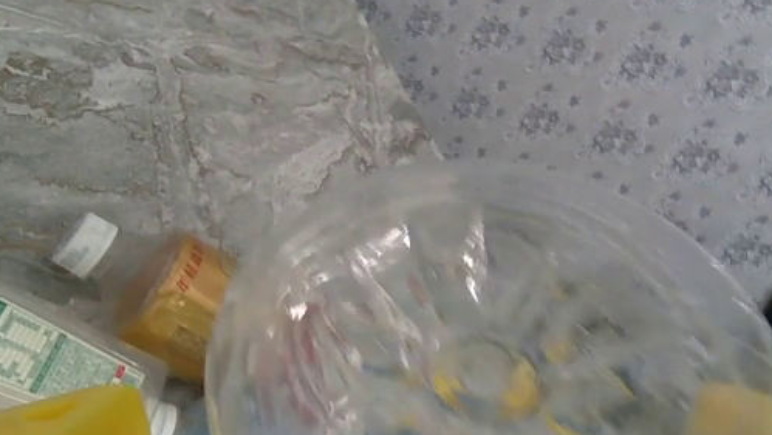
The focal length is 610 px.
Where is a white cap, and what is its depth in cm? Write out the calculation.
Location: (85, 243)
Edge pixels: (67, 270), (102, 219)
Span in pixels = √((102 - 67)² + (270 - 219)²) = 62 px
True span ≈ 2.9 cm
Distance = focal length × true span / span in pixels = 610 × 2.9 / 62 = 28.5 cm
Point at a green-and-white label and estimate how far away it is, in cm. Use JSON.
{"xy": [0, 341], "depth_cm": 23.8}
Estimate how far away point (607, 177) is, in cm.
68.3
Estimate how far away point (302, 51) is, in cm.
57.6
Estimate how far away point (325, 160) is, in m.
0.536
